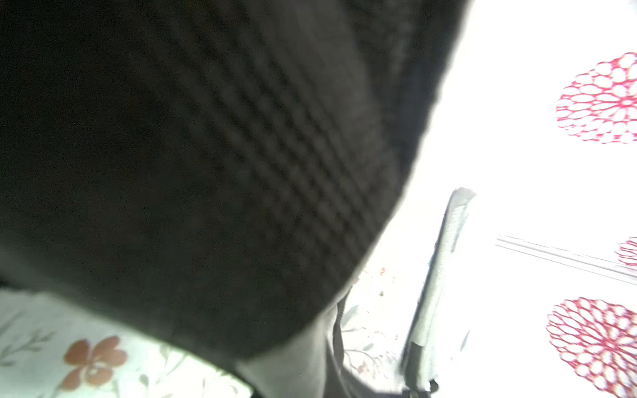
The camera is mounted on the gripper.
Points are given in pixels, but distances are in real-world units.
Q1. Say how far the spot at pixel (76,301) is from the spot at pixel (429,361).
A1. 18.4 inches.

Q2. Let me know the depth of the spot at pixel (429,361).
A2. 14.5 inches.

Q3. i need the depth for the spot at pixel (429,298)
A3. 12.6 inches.

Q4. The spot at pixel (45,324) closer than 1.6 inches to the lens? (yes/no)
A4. No.

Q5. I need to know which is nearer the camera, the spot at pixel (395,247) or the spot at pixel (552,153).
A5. The spot at pixel (395,247).

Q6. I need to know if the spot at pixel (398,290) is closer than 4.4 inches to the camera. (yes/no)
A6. No.

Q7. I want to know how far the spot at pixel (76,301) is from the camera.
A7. 2.6 inches.

